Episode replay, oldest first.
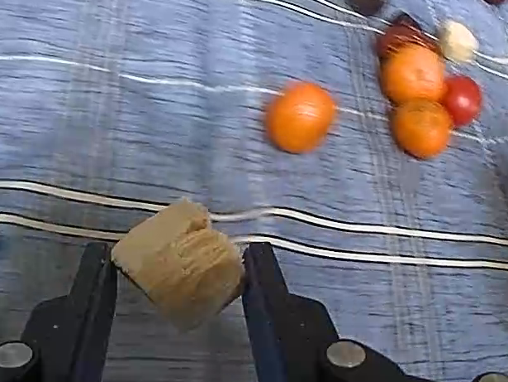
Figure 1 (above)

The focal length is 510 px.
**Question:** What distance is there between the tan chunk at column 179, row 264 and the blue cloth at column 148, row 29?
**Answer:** It comes to 0.177 m.

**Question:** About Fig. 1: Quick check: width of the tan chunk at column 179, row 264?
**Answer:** Just about 0.027 m.

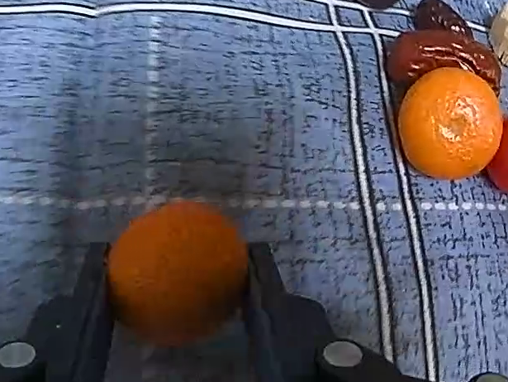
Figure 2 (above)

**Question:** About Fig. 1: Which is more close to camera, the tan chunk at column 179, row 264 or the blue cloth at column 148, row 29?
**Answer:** The tan chunk sits closer.

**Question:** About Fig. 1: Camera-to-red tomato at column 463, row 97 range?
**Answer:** Roughly 0.259 m from the viewpoint.

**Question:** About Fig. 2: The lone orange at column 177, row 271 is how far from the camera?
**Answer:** Estimated at 0.096 m.

